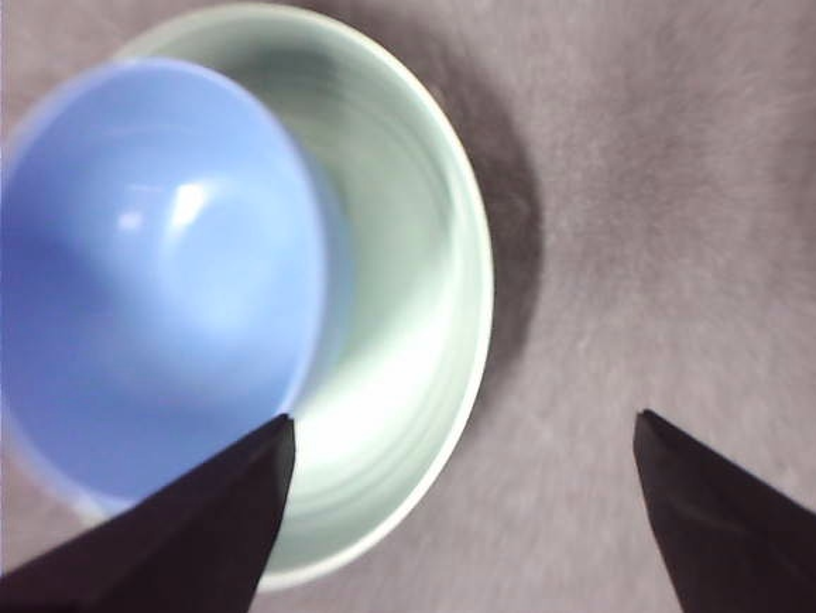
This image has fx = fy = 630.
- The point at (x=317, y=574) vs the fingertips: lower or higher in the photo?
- lower
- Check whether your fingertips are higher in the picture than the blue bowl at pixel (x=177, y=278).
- no
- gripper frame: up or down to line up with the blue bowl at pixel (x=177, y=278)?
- down
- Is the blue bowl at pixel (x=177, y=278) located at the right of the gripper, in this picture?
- no
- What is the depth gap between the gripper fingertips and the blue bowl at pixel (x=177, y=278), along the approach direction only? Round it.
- approximately 0.14 m
